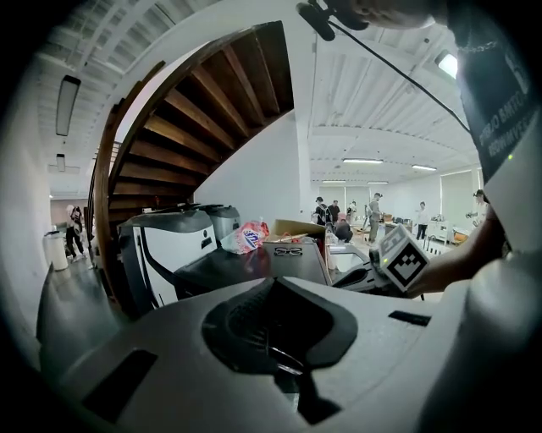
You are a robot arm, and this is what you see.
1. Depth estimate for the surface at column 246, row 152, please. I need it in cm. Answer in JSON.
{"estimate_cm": 172.0}
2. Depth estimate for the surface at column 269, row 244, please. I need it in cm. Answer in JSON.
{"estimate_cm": 80.3}
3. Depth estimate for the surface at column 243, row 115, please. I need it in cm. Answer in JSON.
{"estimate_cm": 133.0}
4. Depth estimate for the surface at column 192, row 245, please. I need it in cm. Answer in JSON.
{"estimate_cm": 69.6}
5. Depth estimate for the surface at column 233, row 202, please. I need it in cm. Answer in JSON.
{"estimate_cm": 184.5}
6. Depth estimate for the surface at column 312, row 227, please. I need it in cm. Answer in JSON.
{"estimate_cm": 131.8}
